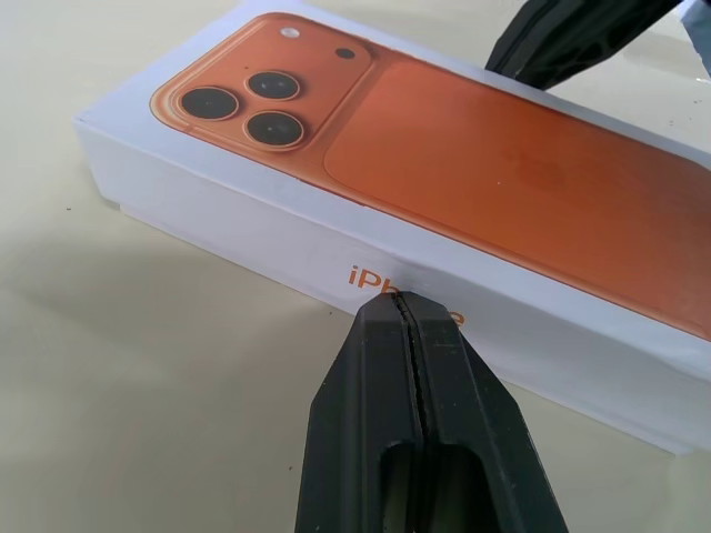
Input: So how far away from us is the surface at (439, 67) in this picture?
Output: 13.8 centimeters
Input: Please identify which of the surface at (431, 197) and the surface at (401, 71) is nearest the camera.
Output: The surface at (431, 197)
Input: Distance, the surface at (439, 67) to the surface at (431, 197)?
Output: 6.2 centimeters
Input: So is the surface at (204, 198) further from the camera than 15 centimeters, would you say? Yes or no?
Output: No
Input: Quick one: depth of the surface at (339, 311)?
Output: 11.3 centimeters
Input: depth from camera for the surface at (294, 133)
Output: 10.5 centimeters
